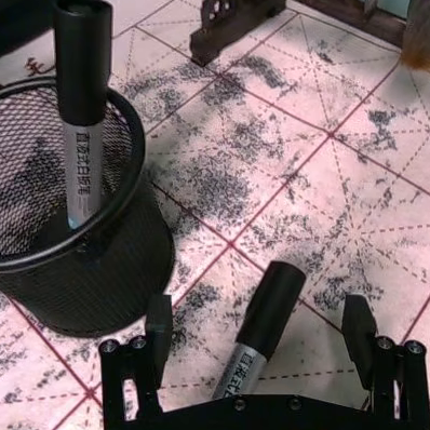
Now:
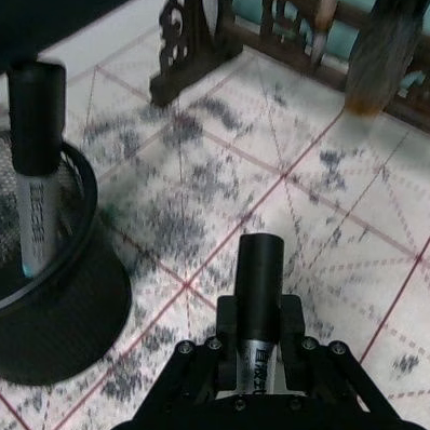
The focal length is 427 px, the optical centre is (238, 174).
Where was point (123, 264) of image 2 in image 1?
[166, 221]
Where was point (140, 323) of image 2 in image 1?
[185, 280]
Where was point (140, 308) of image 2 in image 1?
[184, 266]
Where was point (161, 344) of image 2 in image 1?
[206, 301]
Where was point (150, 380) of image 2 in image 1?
[195, 337]
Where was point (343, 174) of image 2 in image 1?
[393, 134]
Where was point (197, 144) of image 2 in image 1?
[239, 102]
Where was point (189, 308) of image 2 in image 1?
[234, 267]
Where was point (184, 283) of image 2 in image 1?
[228, 242]
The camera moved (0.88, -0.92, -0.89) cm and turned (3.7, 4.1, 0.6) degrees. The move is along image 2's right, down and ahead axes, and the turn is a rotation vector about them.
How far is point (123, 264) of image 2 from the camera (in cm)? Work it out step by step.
In image 1: (166, 221)
Lens distortion: small
With the camera's turn undone = (166, 221) rotated by (-3.7, -4.1, -0.6) degrees = (134, 251)
Parallax in y = 251 - 264 = -13 px
Pixels from centre = 251 - 174 = 77 px
Depth = (focal length * move down - pixels from centre * move ahead) / parallax = (427 * (-0.92) - 77 * (-0.89)) / (-13) = (-392.84 - (-68.53)) / (-13) = -324.31 / (-13) = 24.9 cm
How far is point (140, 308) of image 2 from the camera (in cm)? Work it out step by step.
In image 1: (184, 266)
Lens distortion: small
With the camera's turn undone = (184, 266) rotated by (-3.7, -4.1, -0.6) degrees = (153, 297)
Parallax in x = 153 - 140 = 13 px
Pixels from centre = 153 - 238 = -85 px
Depth = (focal length * move right - pixels from centre * move ahead) / parallax = (427 * 0.88 - (-85) * (-0.89)) / 13 = (375.76 - 75.65) / 13 = 300.11 / 13 = 23.1 cm
